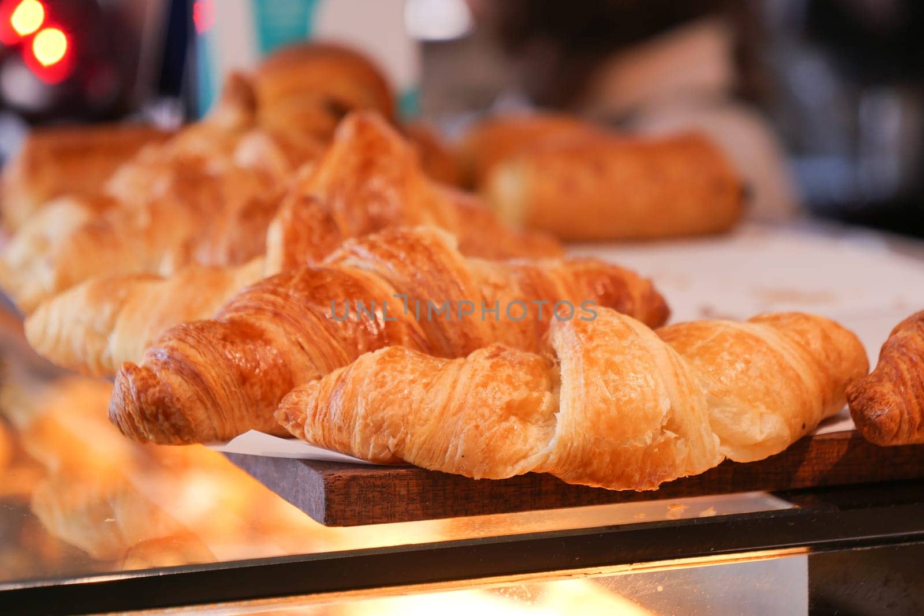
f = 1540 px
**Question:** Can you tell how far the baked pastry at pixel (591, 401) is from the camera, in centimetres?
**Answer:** approx. 39.8 centimetres

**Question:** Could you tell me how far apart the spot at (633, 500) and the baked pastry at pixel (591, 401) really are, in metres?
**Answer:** approx. 0.036 metres

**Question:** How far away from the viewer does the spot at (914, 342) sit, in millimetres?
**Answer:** approx. 424 millimetres

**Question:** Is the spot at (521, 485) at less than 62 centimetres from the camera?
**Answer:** yes

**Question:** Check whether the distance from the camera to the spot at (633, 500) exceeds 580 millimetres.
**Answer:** no

